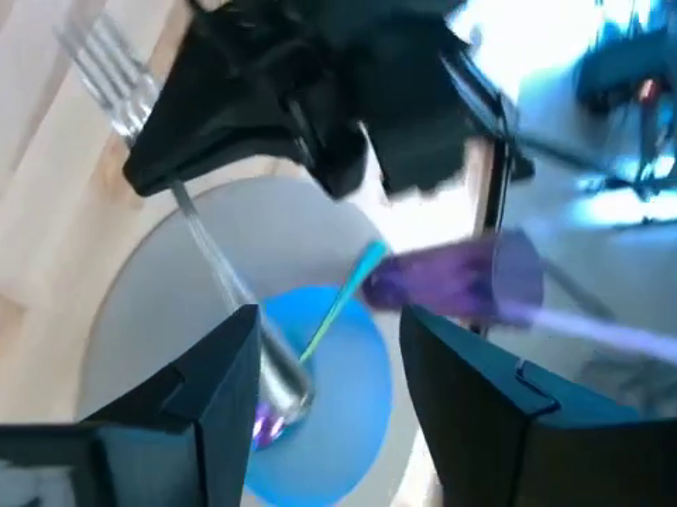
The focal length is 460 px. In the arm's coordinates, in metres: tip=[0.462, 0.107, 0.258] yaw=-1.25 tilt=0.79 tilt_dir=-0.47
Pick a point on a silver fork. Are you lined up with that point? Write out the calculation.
Silver fork: at (117, 78)
Where the gripper would land if lowered vertically: (95, 324)
Error right in the picture ≈ 0.000 m
Error up in the picture ≈ 0.186 m
Picture right, in the arm's axes = (cos(yaw), sin(yaw)) = (cos(-1.25), sin(-1.25)) = (0.315, -0.949)
Picture up, in the arm's axes = (-sin(yaw), cos(yaw)) = (0.949, 0.315)
Move = error right · picture right + error up · picture up = 0.000 · (0.315, -0.949) + 0.186 · (0.949, 0.315) = (0.177, 0.059) m
New position = tip + move = (0.462, 0.107) + (0.177, 0.059) = (0.639, 0.166) m
Length of the move = √(0.177² + 0.059²) = 0.187 m
Lined up (within 0.02 m)? 0.187 ≥ 0.02, so no
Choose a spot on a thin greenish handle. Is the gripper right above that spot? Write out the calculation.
Thin greenish handle: at (377, 248)
Where the gripper would land if lowered vertically: (95, 324)
Error right in the picture ≈ 0.196 m
Error up in the picture ≈ 0.062 m
Picture right, in the arm's axes = (cos(yaw), sin(yaw)) = (cos(-1.25), sin(-1.25)) = (0.315, -0.949)
Picture up, in the arm's axes = (-sin(yaw), cos(yaw)) = (0.949, 0.315)
Move = error right · picture right + error up · picture up = 0.196 · (0.315, -0.949) + 0.062 · (0.949, 0.315) = (0.121, -0.166) m
New position = tip + move = (0.462, 0.107) + (0.121, -0.166) = (0.583, -0.059) m
Length of the move = √(0.121² + (-0.166)²) = 0.205 m
Lined up (within 0.02 m)? 0.205 ≥ 0.02, so no
